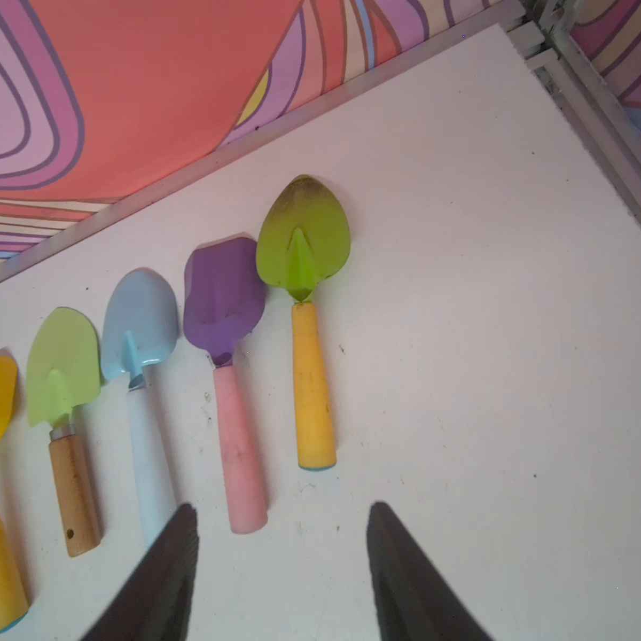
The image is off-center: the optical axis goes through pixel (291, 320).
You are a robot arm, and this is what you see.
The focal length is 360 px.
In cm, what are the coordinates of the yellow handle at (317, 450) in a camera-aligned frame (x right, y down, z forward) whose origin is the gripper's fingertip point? 2.3, 2.7, 13.3
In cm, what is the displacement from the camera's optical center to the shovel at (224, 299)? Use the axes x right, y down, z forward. -4.1, -1.4, 26.8
